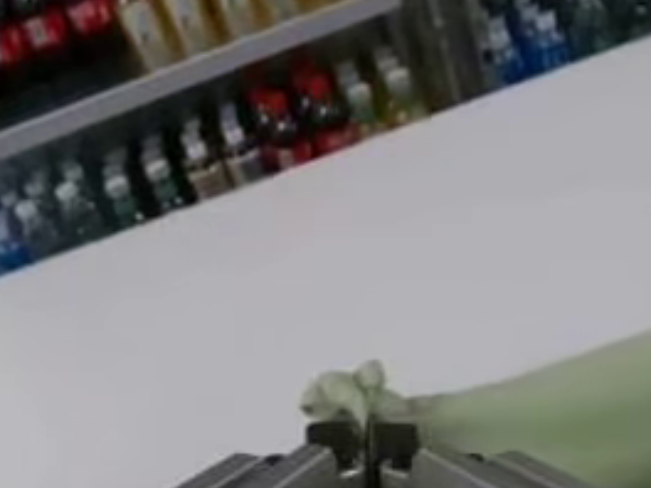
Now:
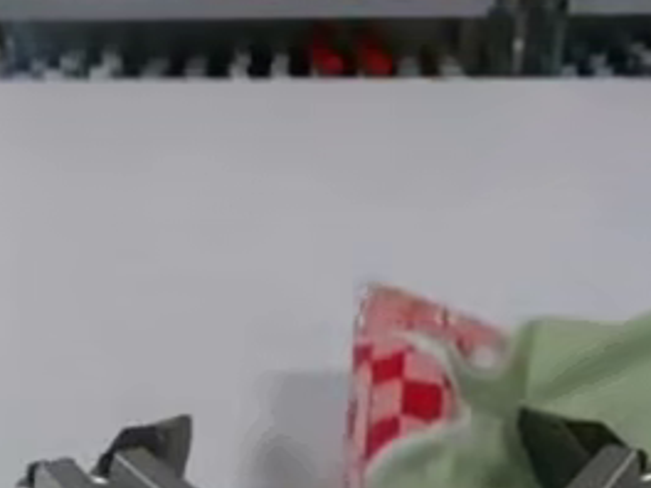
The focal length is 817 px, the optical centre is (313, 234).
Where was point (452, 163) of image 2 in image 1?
[400, 243]
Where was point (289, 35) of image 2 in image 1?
[228, 85]
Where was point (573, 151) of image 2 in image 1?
[506, 187]
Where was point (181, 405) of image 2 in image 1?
out of view
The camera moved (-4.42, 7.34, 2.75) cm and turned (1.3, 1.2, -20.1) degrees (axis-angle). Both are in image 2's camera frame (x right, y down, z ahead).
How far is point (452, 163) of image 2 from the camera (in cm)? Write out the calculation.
Match in image 1: (400, 243)
Lens distortion: small
Without the rotation = (400, 243) rotated by (-1.3, -1.2, 20.1) degrees = (372, 287)
Parallax in y = 287 - 163 = 124 px
Pixels from centre = 287 - 234 = 53 px
Depth = (focal length * move down - pixels from centre * move ahead) / parallax = (817 * 7.34 - 53 * 2.75) / 124 = (5996.78 - 145.75) / 124 = 5851.03 / 124 = 47.2 cm
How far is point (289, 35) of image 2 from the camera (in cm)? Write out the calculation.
Match in image 1: (228, 85)
Lens distortion: small
Without the rotation = (228, 85) rotated by (-1.3, -1.2, 20.1) degrees = (265, 80)
Parallax in y = 80 - 35 = 45 px
Pixels from centre = 80 - 234 = -154 px
Depth = (focal length * move down - pixels from centre * move ahead) / parallax = (817 * 7.34 - (-154) * 2.75) / 45 = (5996.78 - (-423.5)) / 45 = 6420.28 / 45 = 142.7 cm
